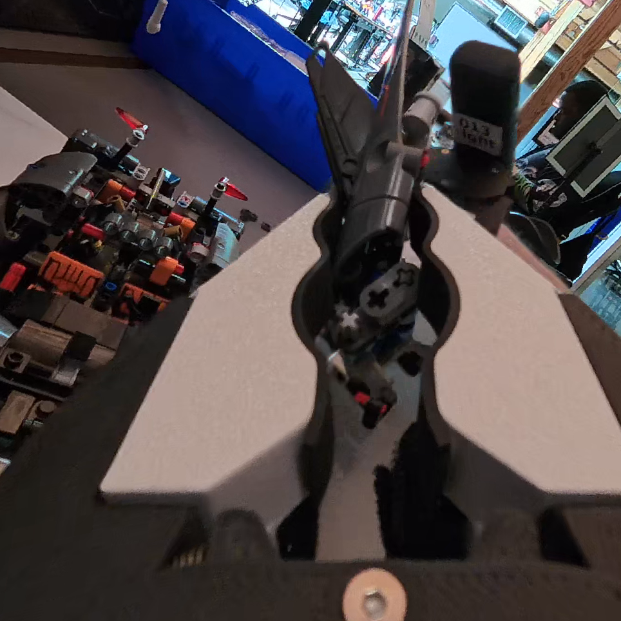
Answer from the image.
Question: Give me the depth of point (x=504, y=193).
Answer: 33.1 centimeters

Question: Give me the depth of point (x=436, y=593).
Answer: 5.3 centimeters

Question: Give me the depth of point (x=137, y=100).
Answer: 50.1 centimeters

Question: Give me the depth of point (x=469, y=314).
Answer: 8.7 centimeters

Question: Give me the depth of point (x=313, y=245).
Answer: 10.7 centimeters

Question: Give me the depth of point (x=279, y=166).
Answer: 58.8 centimeters

